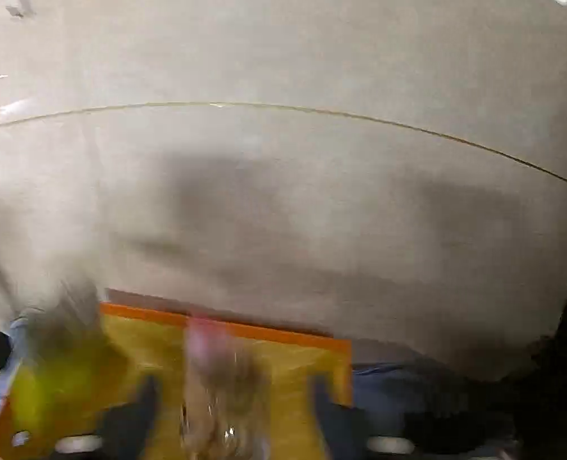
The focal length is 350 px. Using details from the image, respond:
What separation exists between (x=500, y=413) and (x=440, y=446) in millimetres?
88

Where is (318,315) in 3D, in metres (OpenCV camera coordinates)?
(0.043, 0.101, 0.405)

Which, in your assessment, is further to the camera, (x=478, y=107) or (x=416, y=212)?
(x=416, y=212)

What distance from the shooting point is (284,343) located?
1.180 ft

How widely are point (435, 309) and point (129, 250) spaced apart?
0.372 metres

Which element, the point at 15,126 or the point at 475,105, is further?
the point at 15,126

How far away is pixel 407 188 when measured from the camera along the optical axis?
296 mm

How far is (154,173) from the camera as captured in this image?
12.92 inches

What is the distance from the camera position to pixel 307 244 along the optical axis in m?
0.350

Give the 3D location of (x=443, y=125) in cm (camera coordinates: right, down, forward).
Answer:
(13.3, -8.9, 25.7)

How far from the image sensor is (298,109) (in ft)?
0.899

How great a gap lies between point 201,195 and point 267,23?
0.178m

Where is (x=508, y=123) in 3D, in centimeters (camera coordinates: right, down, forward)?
(19.1, -9.8, 23.9)

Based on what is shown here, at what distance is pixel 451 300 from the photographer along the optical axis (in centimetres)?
35.4

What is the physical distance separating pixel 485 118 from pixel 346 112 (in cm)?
11.9

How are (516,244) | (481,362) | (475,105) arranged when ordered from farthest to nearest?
(481,362) > (516,244) > (475,105)

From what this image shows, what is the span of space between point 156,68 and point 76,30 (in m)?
0.097

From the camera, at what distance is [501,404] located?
0.303m

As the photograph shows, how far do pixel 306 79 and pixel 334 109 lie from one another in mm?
32

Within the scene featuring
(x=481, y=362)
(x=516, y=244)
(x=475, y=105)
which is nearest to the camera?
(x=475, y=105)

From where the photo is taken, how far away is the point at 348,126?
0.901 feet

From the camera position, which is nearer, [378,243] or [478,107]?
[478,107]

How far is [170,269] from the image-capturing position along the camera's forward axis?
15.85 inches
